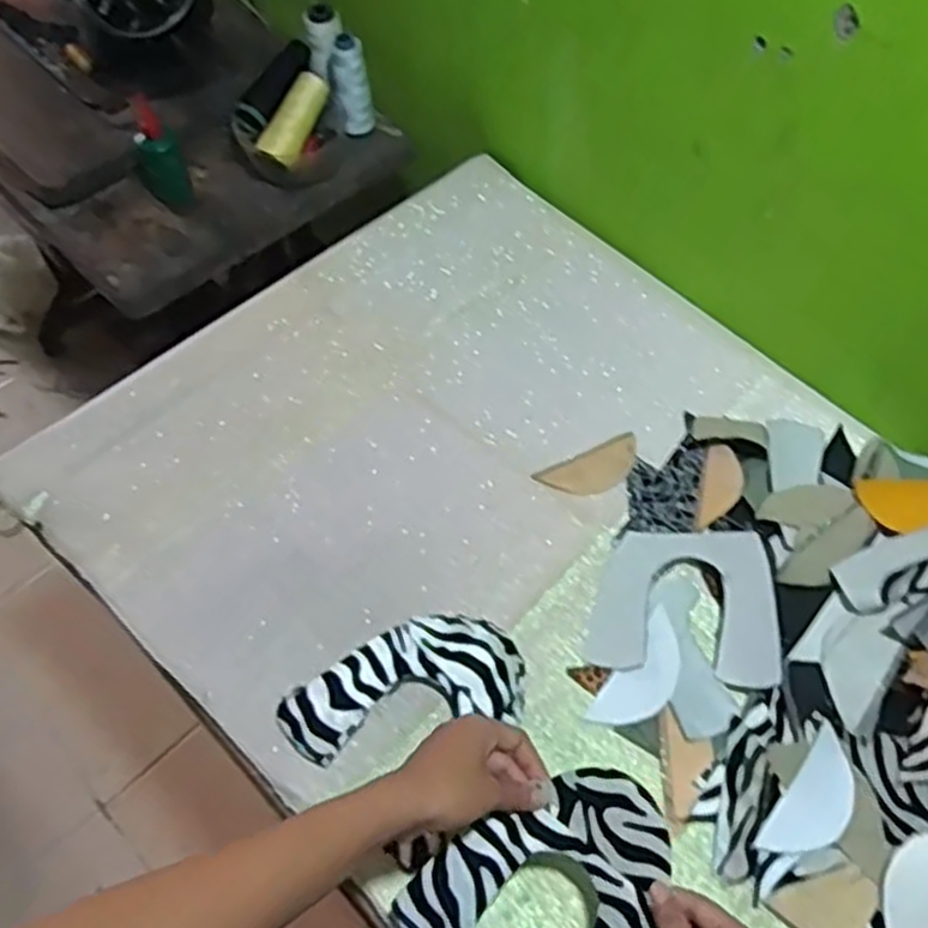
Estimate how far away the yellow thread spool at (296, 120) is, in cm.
97.9
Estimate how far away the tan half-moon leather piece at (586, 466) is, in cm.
81.4
